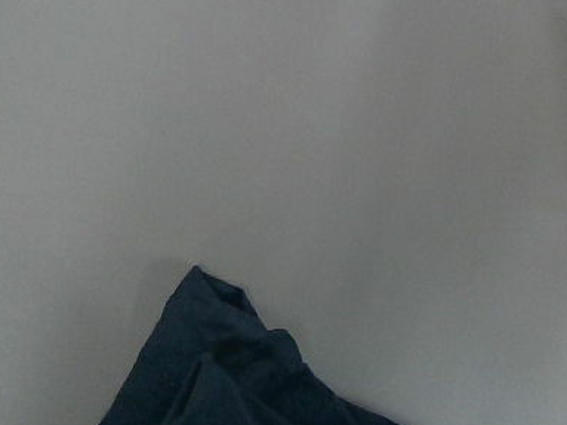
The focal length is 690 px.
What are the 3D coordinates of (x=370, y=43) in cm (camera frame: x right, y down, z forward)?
(4.7, -9.1, 36.7)

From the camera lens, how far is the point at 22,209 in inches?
11.54

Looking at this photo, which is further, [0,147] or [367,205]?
[367,205]

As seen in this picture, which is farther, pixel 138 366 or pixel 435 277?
pixel 435 277

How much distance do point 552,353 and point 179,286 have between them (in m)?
0.20

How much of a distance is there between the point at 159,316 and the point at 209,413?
4.7 centimetres

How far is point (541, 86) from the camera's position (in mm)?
393

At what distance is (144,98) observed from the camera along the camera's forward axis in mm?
324

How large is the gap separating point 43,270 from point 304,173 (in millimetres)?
127

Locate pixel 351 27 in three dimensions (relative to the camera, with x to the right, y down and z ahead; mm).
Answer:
(37, -99, 365)

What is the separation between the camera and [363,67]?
36.2cm

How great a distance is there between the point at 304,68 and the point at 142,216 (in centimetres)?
11.3

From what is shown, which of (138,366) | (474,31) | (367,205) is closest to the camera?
(138,366)

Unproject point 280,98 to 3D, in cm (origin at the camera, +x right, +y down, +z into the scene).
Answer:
(-0.1, -5.7, 34.4)

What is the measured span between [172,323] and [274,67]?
0.14 metres

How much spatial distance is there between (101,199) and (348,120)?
130 mm

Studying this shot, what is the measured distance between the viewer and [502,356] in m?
0.35

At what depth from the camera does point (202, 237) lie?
0.32m

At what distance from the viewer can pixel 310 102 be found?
0.35m

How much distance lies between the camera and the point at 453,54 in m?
0.38

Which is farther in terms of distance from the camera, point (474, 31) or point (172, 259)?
point (474, 31)

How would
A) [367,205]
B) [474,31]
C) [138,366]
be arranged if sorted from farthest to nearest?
[474,31], [367,205], [138,366]

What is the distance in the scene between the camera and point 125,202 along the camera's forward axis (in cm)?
30.8
